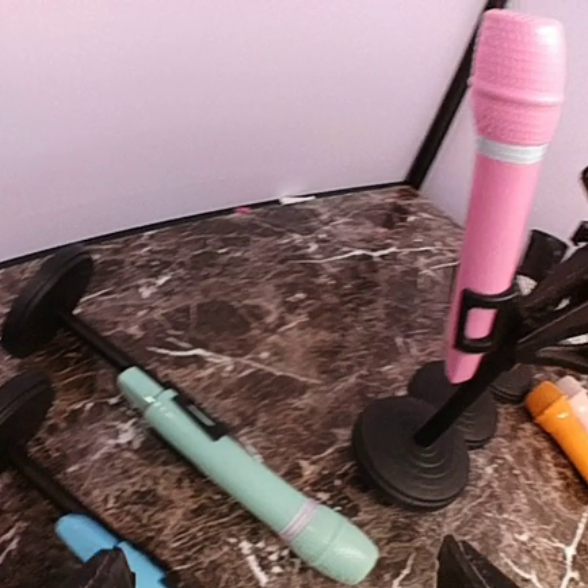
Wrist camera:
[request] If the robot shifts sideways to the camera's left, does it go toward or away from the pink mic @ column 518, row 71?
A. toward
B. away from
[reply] B
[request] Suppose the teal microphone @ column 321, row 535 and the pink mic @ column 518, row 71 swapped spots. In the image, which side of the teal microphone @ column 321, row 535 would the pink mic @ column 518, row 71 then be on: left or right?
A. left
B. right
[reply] A
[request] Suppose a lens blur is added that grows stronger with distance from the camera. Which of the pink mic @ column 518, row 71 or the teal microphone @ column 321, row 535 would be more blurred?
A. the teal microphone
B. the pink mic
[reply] A
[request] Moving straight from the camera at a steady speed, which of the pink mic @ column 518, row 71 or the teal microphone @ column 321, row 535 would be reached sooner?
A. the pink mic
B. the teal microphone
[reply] A
